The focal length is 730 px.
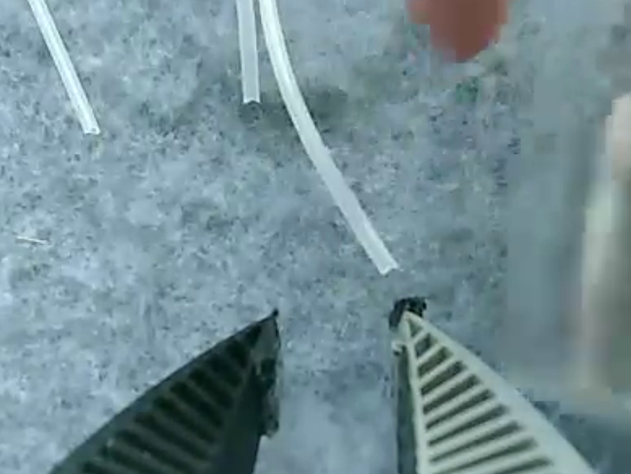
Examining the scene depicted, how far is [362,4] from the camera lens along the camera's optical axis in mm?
134

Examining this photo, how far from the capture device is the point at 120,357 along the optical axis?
143 millimetres

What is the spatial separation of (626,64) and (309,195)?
59mm

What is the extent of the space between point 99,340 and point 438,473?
3.12 inches

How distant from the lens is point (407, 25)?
0.434ft

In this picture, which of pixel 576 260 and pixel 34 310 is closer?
pixel 576 260

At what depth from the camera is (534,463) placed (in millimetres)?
91

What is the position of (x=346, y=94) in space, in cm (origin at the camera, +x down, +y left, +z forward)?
(-2.6, -0.6, 13.4)

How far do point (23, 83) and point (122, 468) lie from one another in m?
0.09

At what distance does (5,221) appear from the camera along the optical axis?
149mm

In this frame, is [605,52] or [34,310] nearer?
[605,52]

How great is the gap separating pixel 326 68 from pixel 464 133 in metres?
0.03

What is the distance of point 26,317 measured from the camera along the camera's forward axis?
148 mm

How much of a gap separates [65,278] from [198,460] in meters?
0.07

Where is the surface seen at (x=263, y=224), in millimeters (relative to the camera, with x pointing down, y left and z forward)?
(-2, 10, 138)

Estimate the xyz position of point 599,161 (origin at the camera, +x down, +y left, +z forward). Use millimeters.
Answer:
(-13, -48, 125)

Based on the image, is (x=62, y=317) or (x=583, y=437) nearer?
(x=583, y=437)

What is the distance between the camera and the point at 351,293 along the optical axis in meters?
0.13

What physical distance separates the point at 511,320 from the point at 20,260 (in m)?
0.10

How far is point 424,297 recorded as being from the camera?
13.1 centimetres

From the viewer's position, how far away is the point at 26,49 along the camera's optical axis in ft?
0.49
